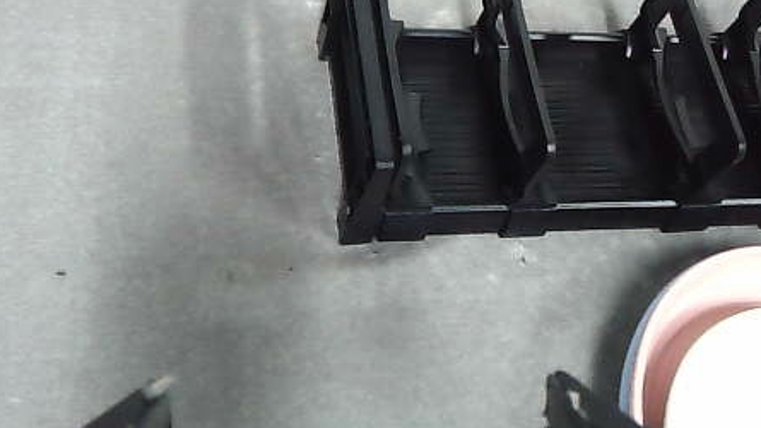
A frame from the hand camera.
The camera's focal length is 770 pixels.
1. How far left/right must the TCP travel to sit in line with the black plate rack seen at (604, 144) in cm? Roughly is fine. Reply in plain English.
About 13 cm right.
2. Along the approach vector, what's the offset from the TCP to the pink plate seen at (724, 298) in cm? Roughly is fine. Reply in plain English.
25 cm more.
3. Exercise: find the lateral displacement from the fingertips to the pink plate seen at (724, 298). Report lengths in cm. Roughly is fine. Reply in plain English.
Roughly 18 cm right for the pink plate seen at (724, 298).
